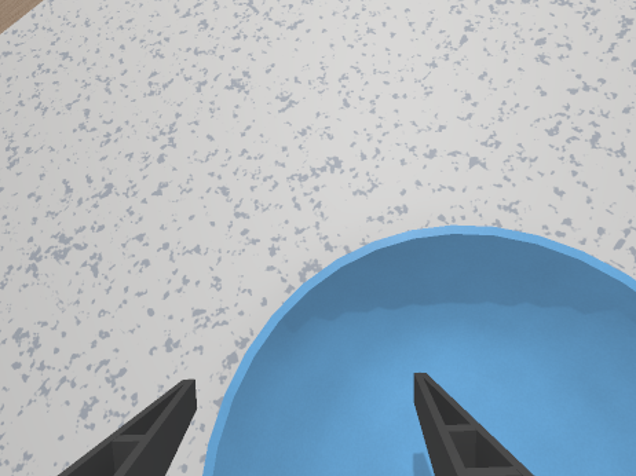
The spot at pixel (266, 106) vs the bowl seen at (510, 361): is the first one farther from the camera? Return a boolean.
true

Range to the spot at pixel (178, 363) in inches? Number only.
6.6

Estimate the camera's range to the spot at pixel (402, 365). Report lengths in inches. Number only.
5.8

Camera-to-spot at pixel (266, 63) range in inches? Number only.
8.2

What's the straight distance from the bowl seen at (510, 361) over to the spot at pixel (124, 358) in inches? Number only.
6.0

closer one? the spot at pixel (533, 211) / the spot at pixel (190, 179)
spot at pixel (533, 211)

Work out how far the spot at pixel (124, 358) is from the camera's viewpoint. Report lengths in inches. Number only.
6.7

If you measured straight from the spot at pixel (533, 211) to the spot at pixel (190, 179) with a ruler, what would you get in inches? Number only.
6.2

